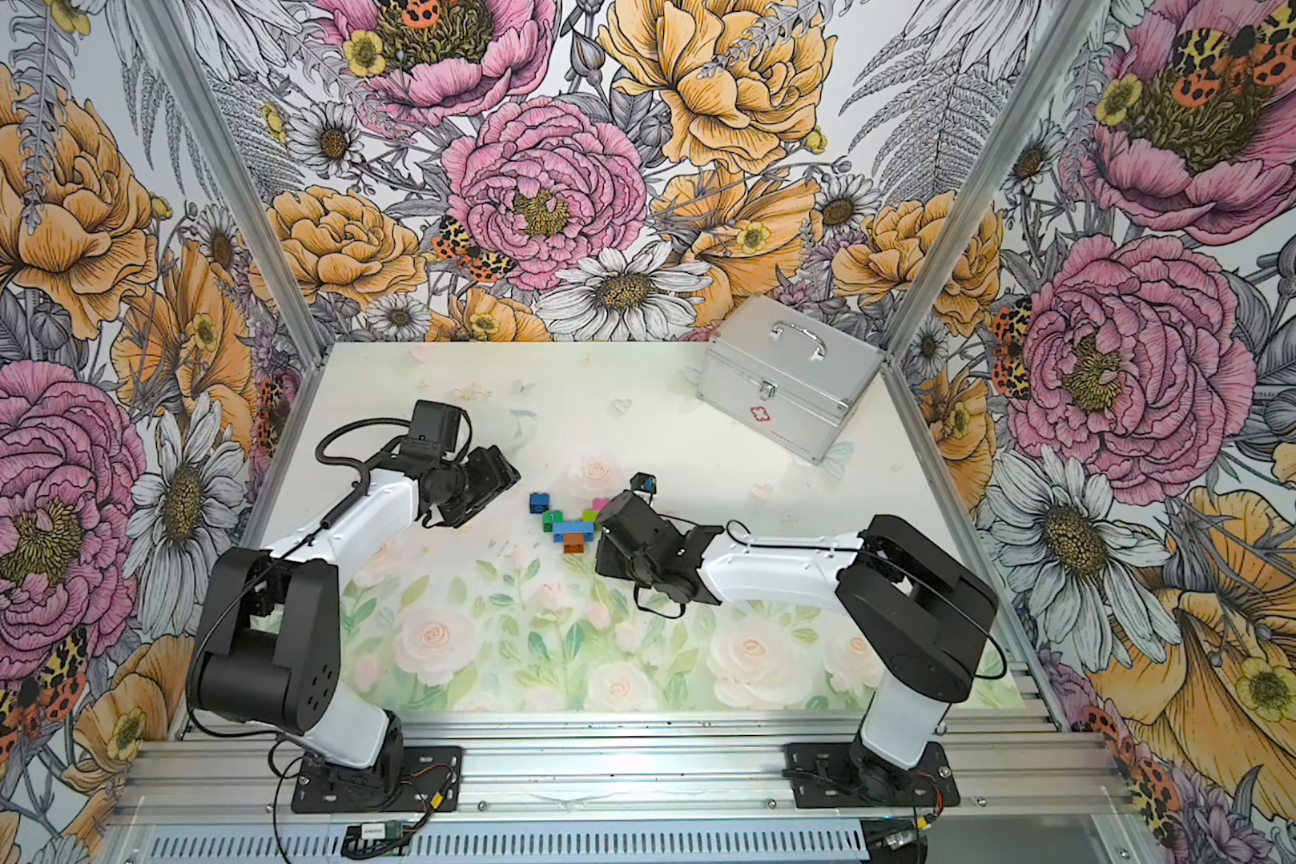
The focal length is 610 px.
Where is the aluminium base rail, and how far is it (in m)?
(152, 761), 0.797 m
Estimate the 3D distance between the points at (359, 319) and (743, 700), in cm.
96.6
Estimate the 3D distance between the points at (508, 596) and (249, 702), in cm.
48.3
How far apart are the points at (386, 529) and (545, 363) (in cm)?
66.9
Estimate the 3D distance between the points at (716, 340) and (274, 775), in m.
0.879
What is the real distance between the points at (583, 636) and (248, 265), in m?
0.828
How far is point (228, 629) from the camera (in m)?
0.439
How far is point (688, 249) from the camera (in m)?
1.097
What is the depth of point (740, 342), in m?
1.038
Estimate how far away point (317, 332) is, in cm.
124.7
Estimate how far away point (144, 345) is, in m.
0.790
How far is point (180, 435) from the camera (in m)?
0.863
